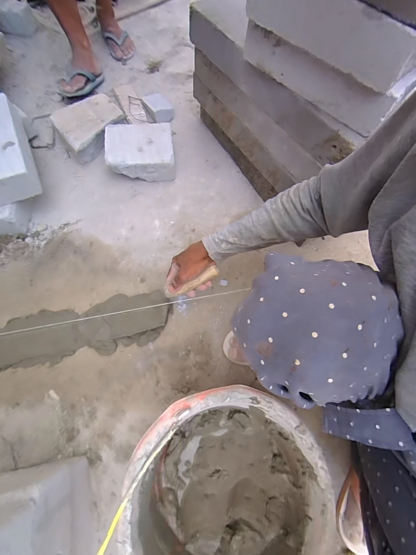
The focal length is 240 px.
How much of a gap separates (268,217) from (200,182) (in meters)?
0.45

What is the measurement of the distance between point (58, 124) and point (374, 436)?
1.03 m

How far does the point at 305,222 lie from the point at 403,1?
296 millimetres

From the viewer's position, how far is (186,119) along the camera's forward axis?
868mm

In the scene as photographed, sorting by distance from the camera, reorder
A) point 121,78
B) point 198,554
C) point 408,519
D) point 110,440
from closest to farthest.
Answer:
point 408,519, point 198,554, point 110,440, point 121,78

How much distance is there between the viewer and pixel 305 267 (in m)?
0.21

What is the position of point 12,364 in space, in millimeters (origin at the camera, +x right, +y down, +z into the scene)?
(-450, 199, 556)

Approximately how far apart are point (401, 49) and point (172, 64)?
1.01 meters

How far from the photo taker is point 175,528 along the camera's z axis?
1.318ft

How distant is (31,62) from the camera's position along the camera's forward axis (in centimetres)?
96.3

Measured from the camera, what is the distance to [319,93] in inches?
17.90

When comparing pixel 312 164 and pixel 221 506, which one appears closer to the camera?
pixel 221 506

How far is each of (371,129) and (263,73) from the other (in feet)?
0.84

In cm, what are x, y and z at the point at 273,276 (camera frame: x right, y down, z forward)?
(5.5, -0.1, 20.3)

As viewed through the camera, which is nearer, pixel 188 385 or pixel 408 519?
pixel 408 519

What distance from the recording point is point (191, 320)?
61.2 centimetres

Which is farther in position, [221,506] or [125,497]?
[221,506]

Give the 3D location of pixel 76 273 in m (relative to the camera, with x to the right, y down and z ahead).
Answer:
(-0.355, -0.011, 0.650)

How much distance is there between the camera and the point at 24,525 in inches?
11.39

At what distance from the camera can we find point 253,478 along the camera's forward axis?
432 mm

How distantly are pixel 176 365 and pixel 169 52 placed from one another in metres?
1.32

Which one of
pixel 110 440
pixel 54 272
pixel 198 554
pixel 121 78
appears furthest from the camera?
pixel 121 78

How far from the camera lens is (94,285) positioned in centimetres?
63.5
